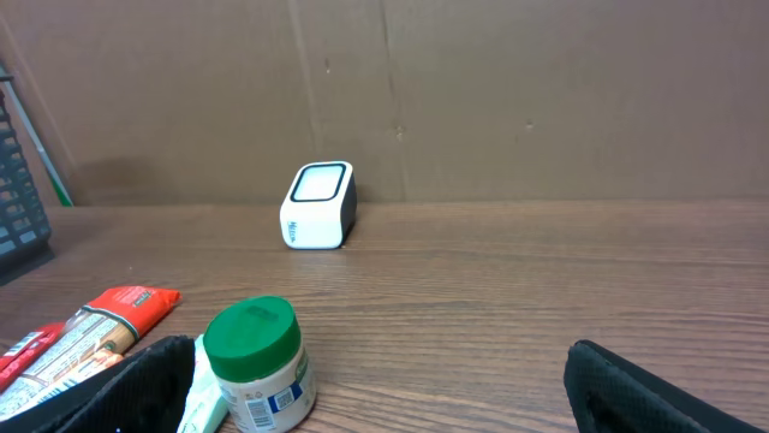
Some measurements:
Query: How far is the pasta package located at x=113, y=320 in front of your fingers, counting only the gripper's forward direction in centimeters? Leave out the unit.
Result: 24.2
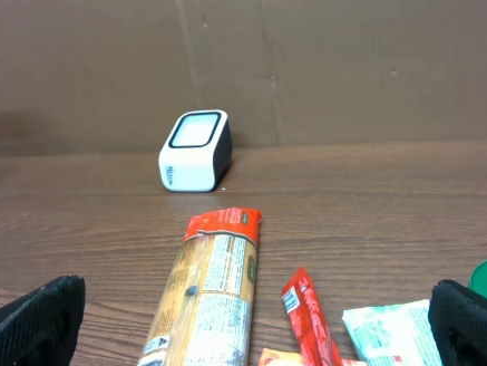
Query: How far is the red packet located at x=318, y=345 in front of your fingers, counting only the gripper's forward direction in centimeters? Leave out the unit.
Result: 10.1
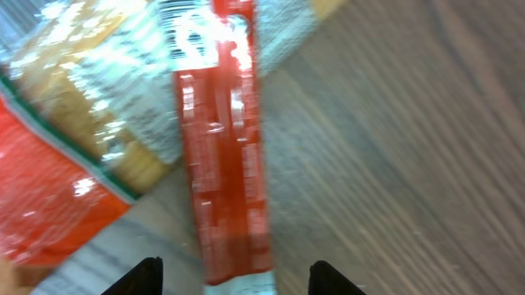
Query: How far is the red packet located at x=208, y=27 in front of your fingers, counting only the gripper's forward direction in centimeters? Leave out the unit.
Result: 3.8
